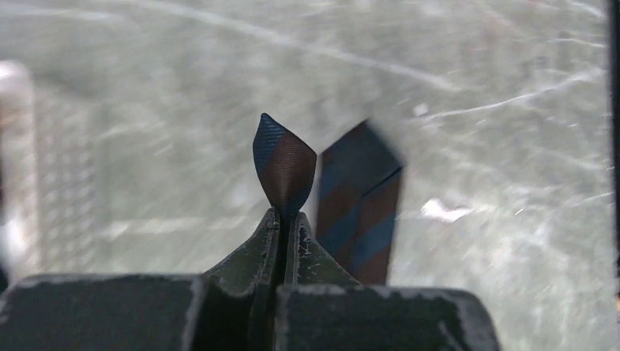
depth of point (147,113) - 31.2 cm.
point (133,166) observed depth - 31.5 cm.
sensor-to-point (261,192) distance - 29.7 cm.
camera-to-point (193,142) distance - 30.5 cm.
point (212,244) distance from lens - 30.5 cm.
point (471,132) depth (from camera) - 26.9 cm.
